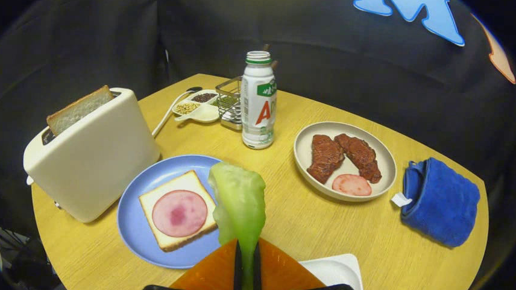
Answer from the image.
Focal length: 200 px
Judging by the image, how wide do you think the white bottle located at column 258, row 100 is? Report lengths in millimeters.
59mm

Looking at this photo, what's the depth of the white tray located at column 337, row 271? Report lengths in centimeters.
19.6cm

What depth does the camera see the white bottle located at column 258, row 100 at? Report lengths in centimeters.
30.4cm

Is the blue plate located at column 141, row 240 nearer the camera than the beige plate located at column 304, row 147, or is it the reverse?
The blue plate

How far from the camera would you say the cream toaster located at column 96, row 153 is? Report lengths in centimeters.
22.8cm

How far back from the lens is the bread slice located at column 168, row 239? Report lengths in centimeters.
22.3cm

